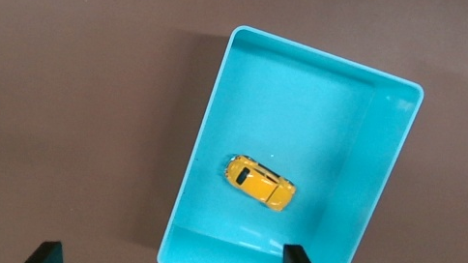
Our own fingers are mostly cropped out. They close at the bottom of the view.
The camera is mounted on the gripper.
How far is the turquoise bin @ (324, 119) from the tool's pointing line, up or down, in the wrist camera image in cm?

1.1 cm up

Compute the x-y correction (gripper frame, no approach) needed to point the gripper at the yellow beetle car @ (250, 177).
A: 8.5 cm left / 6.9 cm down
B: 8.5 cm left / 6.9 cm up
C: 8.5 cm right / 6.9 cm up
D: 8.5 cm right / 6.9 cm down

D

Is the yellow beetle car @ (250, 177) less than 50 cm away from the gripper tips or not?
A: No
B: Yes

B

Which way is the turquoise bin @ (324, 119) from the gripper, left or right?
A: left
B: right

B

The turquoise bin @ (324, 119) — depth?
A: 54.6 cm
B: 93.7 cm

A

